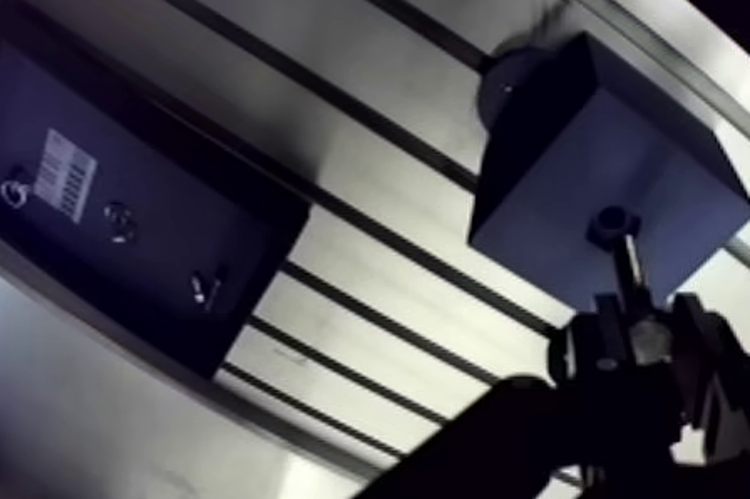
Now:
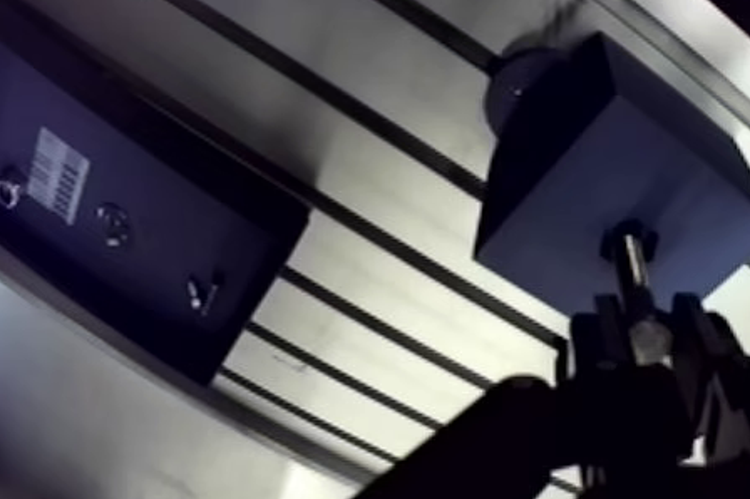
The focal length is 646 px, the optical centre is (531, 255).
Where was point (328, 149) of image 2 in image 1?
[328, 146]
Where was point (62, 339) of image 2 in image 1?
[67, 337]
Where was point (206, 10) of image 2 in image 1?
[211, 15]
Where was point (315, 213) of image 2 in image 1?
[315, 208]
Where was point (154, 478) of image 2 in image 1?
[156, 475]
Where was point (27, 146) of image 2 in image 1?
[35, 147]
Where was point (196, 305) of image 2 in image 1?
[200, 300]
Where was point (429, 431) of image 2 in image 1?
[433, 425]
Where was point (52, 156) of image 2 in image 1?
[60, 156]
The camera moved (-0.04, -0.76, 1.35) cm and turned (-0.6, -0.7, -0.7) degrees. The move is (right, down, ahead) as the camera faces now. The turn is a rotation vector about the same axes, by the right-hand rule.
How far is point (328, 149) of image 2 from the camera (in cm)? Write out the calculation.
Match in image 1: (328, 146)
Lens distortion: too large to triangulate
Depth by eye ≈ 27.0 cm
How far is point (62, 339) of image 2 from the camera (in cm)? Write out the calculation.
Match in image 1: (67, 337)
Lens distortion: too large to triangulate
Depth by eye ≈ 33.7 cm
